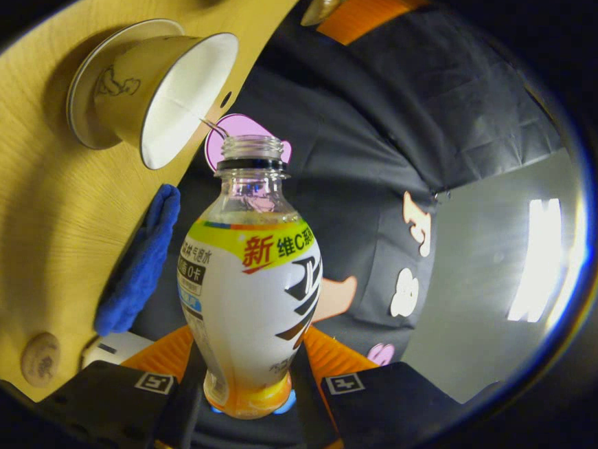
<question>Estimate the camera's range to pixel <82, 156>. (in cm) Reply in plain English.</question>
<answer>From where the picture was taken, pixel <82, 156> is about 8.9 centimetres away.</answer>
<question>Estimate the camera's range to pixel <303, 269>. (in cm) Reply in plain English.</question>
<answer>From where the picture was taken, pixel <303, 269> is about 7.5 centimetres away.</answer>
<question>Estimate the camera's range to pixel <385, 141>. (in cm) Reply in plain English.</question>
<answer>From where the picture was taken, pixel <385, 141> is about 82.0 centimetres away.</answer>
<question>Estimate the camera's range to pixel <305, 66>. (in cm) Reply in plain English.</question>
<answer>From where the picture was taken, pixel <305, 66> is about 60.3 centimetres away.</answer>
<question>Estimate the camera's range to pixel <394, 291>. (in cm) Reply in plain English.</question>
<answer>From where the picture was taken, pixel <394, 291> is about 86.1 centimetres away.</answer>
